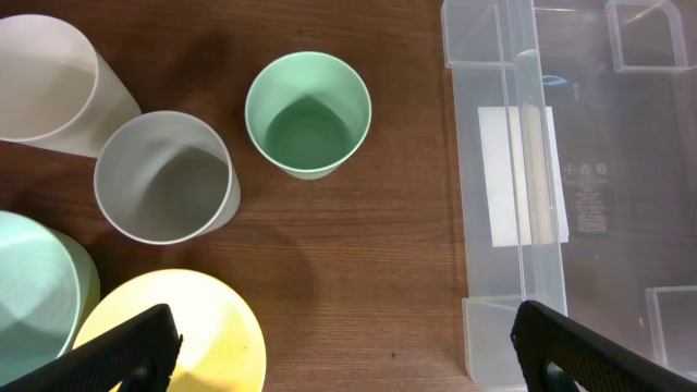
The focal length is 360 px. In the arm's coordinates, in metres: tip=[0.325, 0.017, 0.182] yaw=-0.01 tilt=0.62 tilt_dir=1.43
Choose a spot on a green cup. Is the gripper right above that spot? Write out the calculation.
Green cup: at (308, 110)
Spot straight below the gripper: (325, 277)
Error right in the image ~ -0.016 m
Error up in the image ~ 0.136 m
Image right, in the arm's axes = (cos(yaw), sin(yaw)) = (cos(-0.01), sin(-0.01)) = (1.000, -0.010)
Image up, in the arm's axes = (-sin(yaw), cos(yaw)) = (0.010, 1.000)
Move = error right * image right + error up * image up = -0.016 * (1.000, -0.010) + 0.136 * (0.010, 1.000) = (-0.015, 0.136) m
New position = tip + move = (0.325, 0.017) + (-0.015, 0.136) = (0.310, 0.153) m
Distance to move = sqrt((-0.015)**2 + 0.136**2) = 0.137 m
Lined up (within 0.02 m)? 0.137 >= 0.02, so no
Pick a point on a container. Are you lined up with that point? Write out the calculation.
Container: at (574, 76)
Spot straight below the gripper: (325, 277)
Error right in the image ~ 0.232 m
Error up in the image ~ 0.186 m
Image right, in the arm's axes = (cos(yaw), sin(yaw)) = (cos(-0.01), sin(-0.01)) = (1.000, -0.010)
Image up, in the arm's axes = (-sin(yaw), cos(yaw)) = (0.010, 1.000)
Move = error right * image right + error up * image up = 0.232 * (1.000, -0.010) + 0.186 * (0.010, 1.000) = (0.234, 0.184) m
New position = tip + move = (0.325, 0.017) + (0.234, 0.184) = (0.559, 0.201) m
Distance to move = sqrt(0.234**2 + 0.184**2) = 0.298 m
Lined up (within 0.02 m)? 0.298 >= 0.02, so no
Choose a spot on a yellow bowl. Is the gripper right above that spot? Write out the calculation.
Yellow bowl: at (221, 360)
Spot straight below the gripper: (325, 277)
Error right in the image ~ -0.078 m
Error up in the image ~ -0.063 m
Image right, in the arm's axes = (cos(yaw), sin(yaw)) = (cos(-0.01), sin(-0.01)) = (1.000, -0.010)
Image up, in the arm's axes = (-sin(yaw), cos(yaw)) = (0.010, 1.000)
Move = error right * image right + error up * image up = -0.078 * (1.000, -0.010) + (-0.063) * (0.010, 1.000) = (-0.079, -0.062) m
New position = tip + move = (0.325, 0.017) + (-0.079, -0.062) = (0.246, -0.045) m
Distance to move = sqrt((-0.079)**2 + (-0.062)**2) = 0.100 m
Lined up (within 0.02 m)? 0.100 >= 0.02, so no
